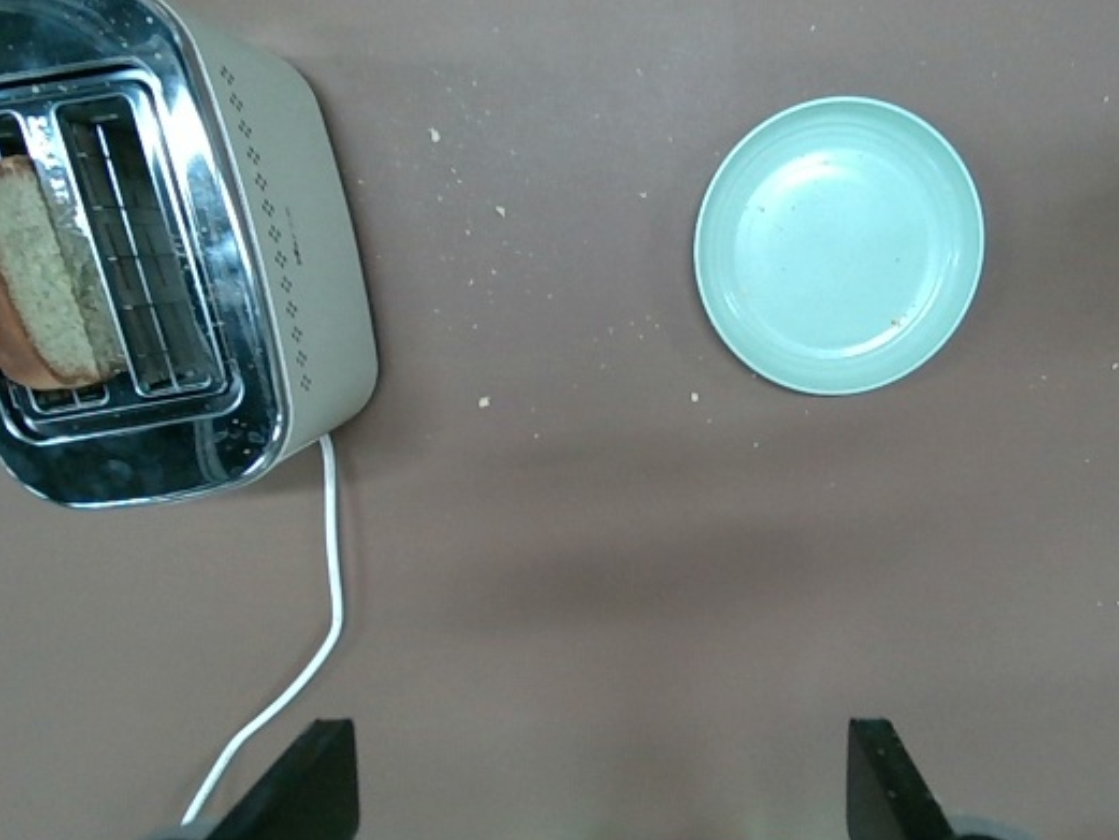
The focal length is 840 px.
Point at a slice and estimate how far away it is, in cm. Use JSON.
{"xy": [33, 282], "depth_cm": 36.4}
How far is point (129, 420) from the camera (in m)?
0.410
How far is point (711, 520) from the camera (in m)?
0.623
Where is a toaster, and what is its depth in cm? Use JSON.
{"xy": [175, 142], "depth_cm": 38.3}
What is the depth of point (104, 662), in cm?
63.0
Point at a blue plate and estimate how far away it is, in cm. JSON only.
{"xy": [838, 241], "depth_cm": 57.6}
